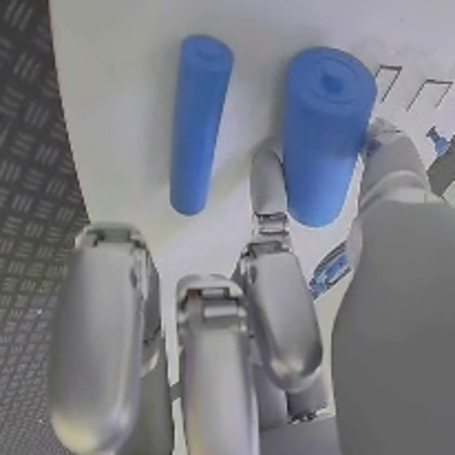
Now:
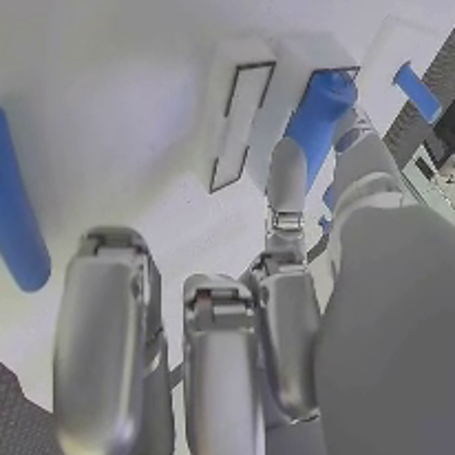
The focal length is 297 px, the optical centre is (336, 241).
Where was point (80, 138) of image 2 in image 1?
[253, 90]
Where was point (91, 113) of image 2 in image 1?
[268, 72]
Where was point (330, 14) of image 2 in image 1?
[433, 34]
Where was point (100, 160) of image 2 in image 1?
[259, 115]
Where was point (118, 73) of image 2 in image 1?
[296, 46]
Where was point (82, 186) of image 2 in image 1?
[239, 134]
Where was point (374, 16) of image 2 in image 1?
out of view
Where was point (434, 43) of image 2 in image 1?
out of view
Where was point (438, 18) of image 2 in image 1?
out of view
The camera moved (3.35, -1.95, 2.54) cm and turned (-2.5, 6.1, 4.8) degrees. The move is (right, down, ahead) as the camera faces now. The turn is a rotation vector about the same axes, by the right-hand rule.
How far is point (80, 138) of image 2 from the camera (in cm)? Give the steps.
Match in image 1: (253, 90)
Lens distortion: too large to triangulate
Depth ≈ 6.8 cm
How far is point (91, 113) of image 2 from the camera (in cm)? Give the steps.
Match in image 1: (268, 72)
Lens distortion: too large to triangulate
Depth ≈ 6.7 cm
